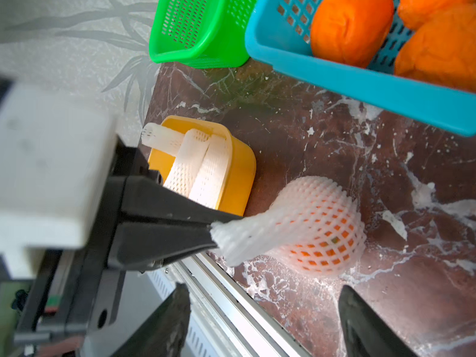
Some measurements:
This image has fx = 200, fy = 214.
If you covered the left half of this photo with your hand, would most of the bare orange at (418, 6) still be visible?
[A] no
[B] yes
Answer: [B]
Suppose a grasp at the current spot misses the bare orange at (418, 6). Seen from the camera, which side of the bare orange at (418, 6) did the empty grasp land on, right or left?
[A] right
[B] left
Answer: [B]
